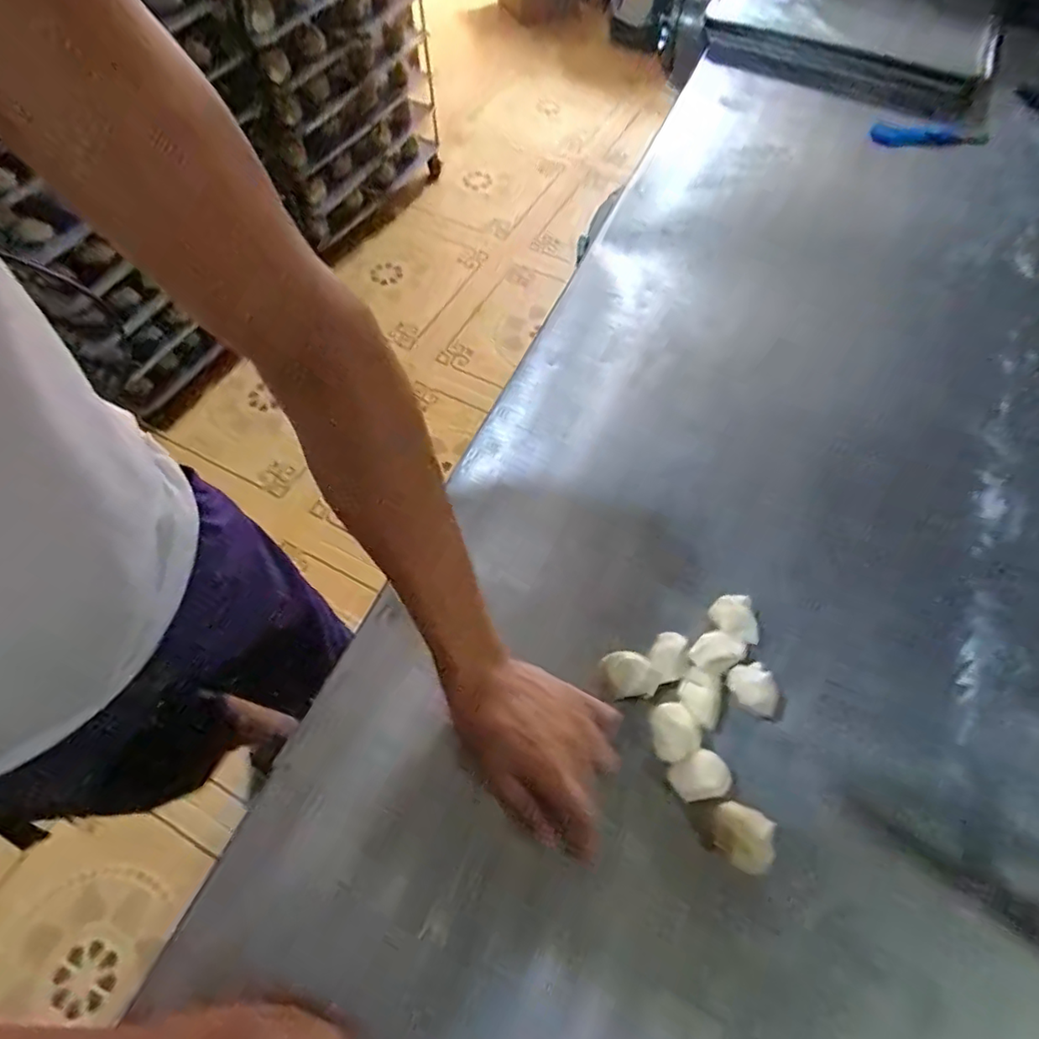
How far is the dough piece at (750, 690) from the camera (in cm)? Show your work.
Opposite edges: (757, 661), (757, 717)
Physical size ≈ 4.5 cm
Size in the image = 717 - 661 = 56 px
Focal length ≈ 590 px
Distance from the camera = focal length · physical size / size in the image = 590 · 4.5 / 56 = 47.4 cm
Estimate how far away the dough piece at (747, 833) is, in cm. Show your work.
Opposite edges: (744, 805), (744, 873)
Physical size ≈ 4.9 cm
Size in the image = 873 - 805 = 68 px
Distance from the camera = focal length · physical size / size in the image = 590 · 4.9 / 68 = 42.5 cm
